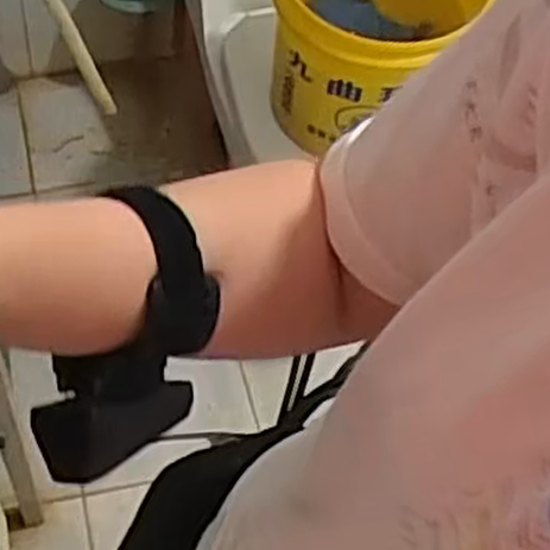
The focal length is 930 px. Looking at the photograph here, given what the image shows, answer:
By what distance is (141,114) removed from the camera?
1.948 meters

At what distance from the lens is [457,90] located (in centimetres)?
32.7

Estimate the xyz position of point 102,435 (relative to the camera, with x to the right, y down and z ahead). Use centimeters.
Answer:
(-6.7, 6.2, 36.1)

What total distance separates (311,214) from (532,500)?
14.9 cm

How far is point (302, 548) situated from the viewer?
1.279ft

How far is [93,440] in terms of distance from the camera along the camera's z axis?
1.180ft

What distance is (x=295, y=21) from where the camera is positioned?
112.2 centimetres

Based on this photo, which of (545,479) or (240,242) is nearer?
(545,479)

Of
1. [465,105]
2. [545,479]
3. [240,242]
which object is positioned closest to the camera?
[545,479]

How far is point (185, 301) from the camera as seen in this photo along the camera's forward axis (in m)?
0.352

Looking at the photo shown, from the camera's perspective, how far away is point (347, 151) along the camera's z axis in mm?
382

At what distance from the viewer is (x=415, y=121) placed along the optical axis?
1.128 feet

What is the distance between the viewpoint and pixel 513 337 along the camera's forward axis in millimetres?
272

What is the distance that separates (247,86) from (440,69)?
1280 millimetres

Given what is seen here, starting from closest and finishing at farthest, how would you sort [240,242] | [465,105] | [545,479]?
[545,479]
[465,105]
[240,242]

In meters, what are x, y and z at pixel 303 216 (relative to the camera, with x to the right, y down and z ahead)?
(0.011, -0.024, 0.377)

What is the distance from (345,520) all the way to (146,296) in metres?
0.113

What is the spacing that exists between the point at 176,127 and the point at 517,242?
1774 mm

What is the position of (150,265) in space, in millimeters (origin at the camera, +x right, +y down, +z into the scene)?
(-46, -4, 336)

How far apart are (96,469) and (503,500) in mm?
156

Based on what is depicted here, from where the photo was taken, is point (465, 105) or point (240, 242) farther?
point (240, 242)

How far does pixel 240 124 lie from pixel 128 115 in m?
0.366
